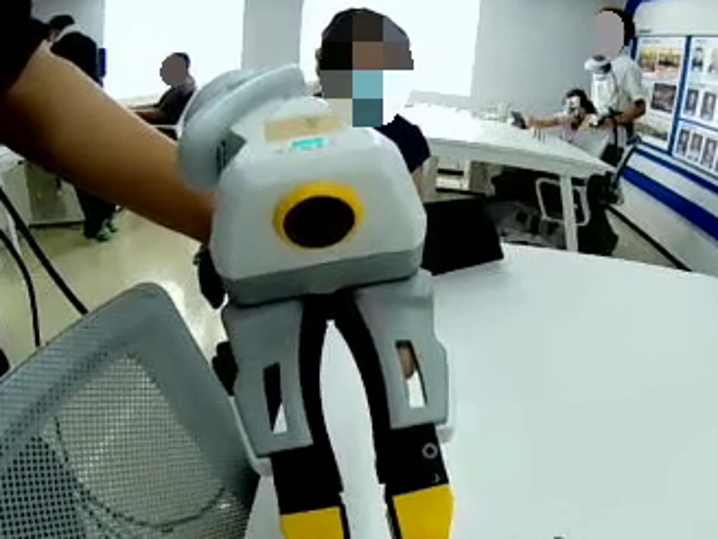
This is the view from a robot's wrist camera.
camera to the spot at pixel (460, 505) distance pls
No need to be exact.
roughly 0.30 metres
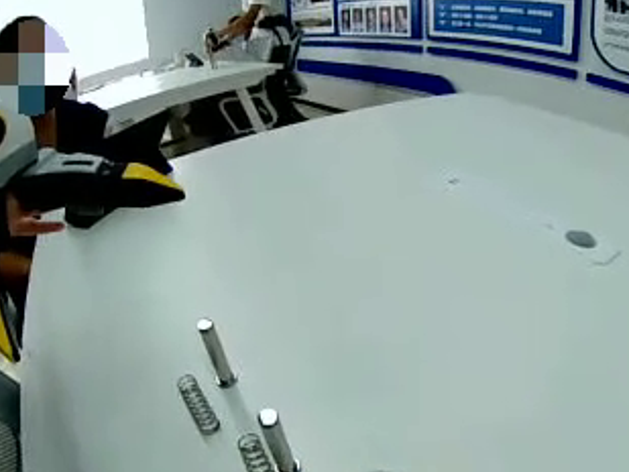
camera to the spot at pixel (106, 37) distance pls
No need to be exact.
roughly 3.78 metres
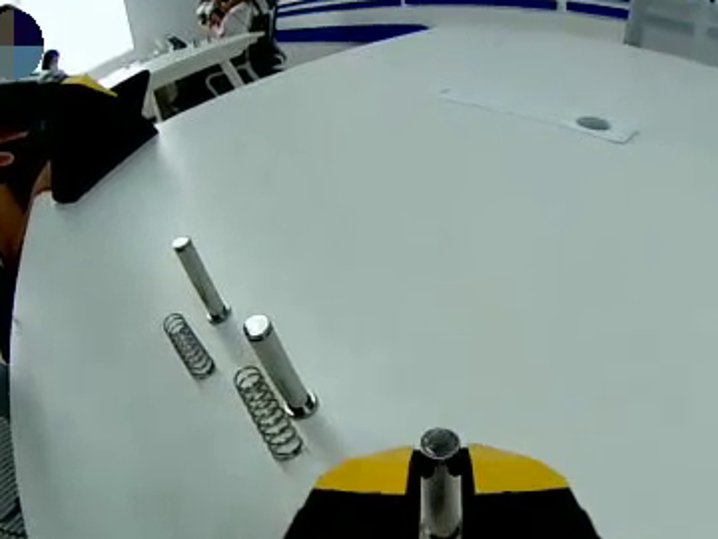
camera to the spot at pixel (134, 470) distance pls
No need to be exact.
roughly 0.18 metres
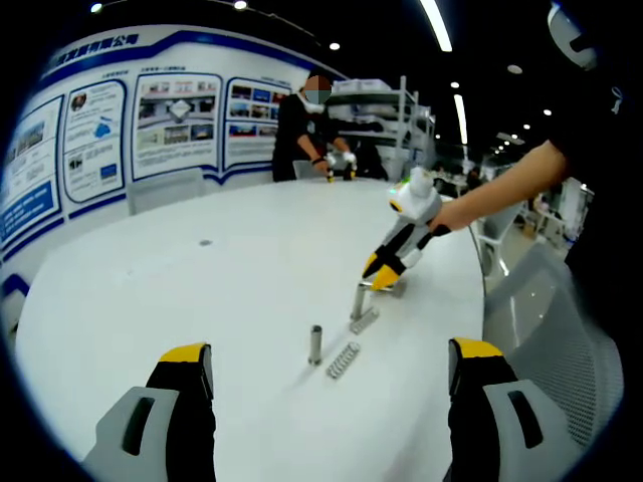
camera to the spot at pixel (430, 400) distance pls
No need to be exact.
roughly 0.17 metres
